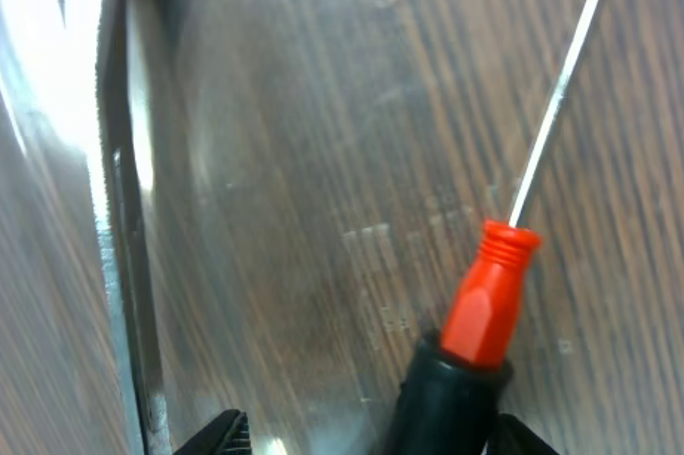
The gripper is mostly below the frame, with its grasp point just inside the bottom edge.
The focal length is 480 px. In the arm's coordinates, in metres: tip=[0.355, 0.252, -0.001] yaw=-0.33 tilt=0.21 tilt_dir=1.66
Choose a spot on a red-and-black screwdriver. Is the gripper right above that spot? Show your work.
Red-and-black screwdriver: at (457, 372)
Where the gripper would land: (372, 409)
Gap right in the image ≈ 0.016 m
Gap up in the image ≈ 0.017 m
Image right, in the arm's axes = (cos(yaw), sin(yaw)) = (cos(-0.33), sin(-0.33)) = (0.946, -0.324)
Image up, in the arm's axes = (-sin(yaw), cos(yaw)) = (0.324, 0.946)
Move = gap right * image right + gap up * image up = 0.016 * (0.946, -0.324) + 0.017 * (0.324, 0.946) = (0.021, 0.011) m
New position = tip + move = (0.355, 0.252) + (0.021, 0.011) = (0.376, 0.263) m
Distance to move = sqrt(0.021^2 + 0.011^2) = 0.024 m
Lined up (within 0.02 m)? 0.024 >= 0.02, so no
